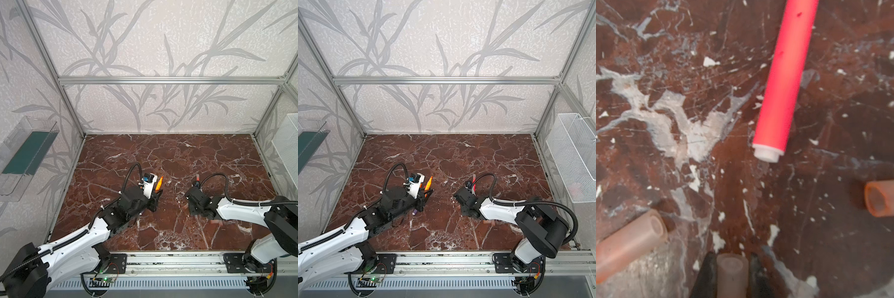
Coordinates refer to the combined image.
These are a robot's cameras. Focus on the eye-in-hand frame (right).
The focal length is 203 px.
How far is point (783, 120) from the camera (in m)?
0.09
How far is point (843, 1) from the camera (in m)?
0.11
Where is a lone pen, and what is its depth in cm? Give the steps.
Location: (786, 57)
Opposite edges: (773, 57), (804, 64)
Size in pixels = √((804 - 773)² + (64 - 57)²) = 32 px
Real size ≈ 1.5 cm
Depth = focal length × real size / size in pixels = 203 × 1.5 / 32 = 9.5 cm
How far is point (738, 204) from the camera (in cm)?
10.4
